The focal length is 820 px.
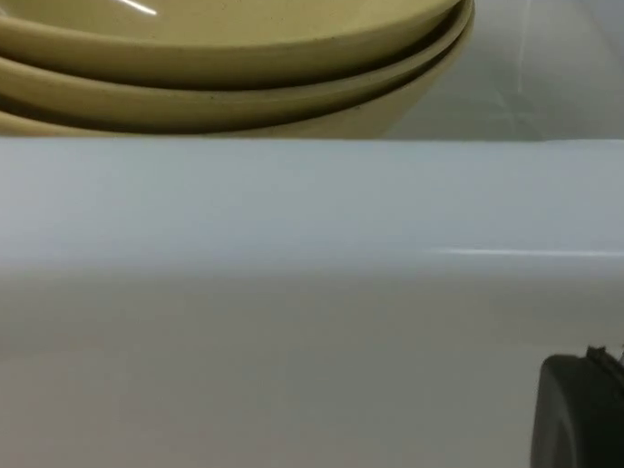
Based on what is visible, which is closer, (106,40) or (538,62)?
(106,40)

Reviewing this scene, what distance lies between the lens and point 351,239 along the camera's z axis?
113mm

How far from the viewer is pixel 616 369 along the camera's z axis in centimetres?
10.8

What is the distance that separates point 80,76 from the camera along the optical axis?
23.0 centimetres

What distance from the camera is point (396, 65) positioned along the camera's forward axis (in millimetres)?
249

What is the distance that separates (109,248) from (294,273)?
2.5 centimetres

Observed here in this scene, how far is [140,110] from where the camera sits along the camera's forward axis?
23.1cm

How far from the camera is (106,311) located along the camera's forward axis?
0.379 ft

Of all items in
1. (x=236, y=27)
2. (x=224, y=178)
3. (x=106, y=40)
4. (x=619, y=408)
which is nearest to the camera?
(x=619, y=408)

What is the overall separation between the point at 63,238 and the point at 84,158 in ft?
0.052

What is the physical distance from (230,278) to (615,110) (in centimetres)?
35.3

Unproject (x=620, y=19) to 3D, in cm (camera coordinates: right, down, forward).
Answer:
(17.3, -12.1, 46.0)

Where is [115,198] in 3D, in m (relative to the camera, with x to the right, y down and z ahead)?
(-0.028, -0.005, 0.116)

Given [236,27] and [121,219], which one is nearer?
[121,219]

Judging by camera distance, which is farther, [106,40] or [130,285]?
[106,40]

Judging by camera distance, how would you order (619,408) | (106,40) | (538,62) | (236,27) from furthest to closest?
1. (538,62)
2. (236,27)
3. (106,40)
4. (619,408)

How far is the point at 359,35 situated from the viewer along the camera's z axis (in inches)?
9.08

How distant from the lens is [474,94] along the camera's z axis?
16.67 inches

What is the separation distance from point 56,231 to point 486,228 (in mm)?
60

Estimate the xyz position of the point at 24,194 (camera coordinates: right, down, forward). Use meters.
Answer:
(-0.041, -0.006, 0.116)

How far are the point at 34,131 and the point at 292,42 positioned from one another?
0.272ft

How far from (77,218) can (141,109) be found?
0.123 meters

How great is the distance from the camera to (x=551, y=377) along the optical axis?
112 millimetres
